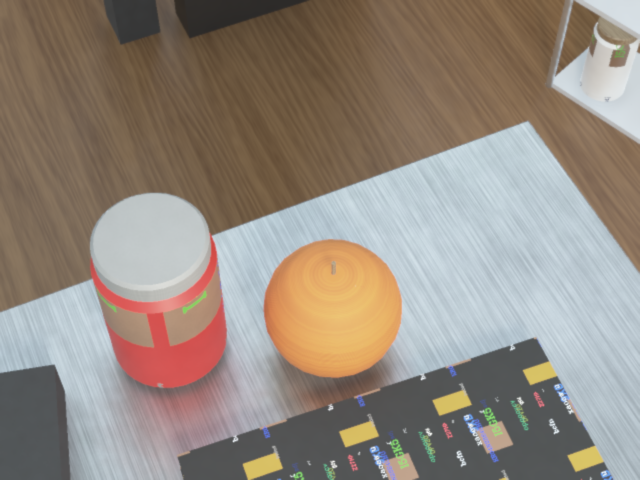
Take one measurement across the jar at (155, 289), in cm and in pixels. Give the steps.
True size ≈ 6.5 cm
Endpoints: (98, 298), (220, 281)
Size in the image = √((220 - 98)² + (298 - 281)²) = 123 px
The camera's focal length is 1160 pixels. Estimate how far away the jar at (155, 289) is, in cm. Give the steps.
Depth = focal length × true size / size in the image = 1160 × 6.5 / 123 = 61.3 cm
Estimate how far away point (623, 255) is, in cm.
73.4
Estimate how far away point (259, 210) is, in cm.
186.0
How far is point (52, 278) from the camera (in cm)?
178.5
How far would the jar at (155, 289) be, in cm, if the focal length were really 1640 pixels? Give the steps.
Depth = focal length × true size / size in the image = 1640 × 6.5 / 123 = 86.7 cm
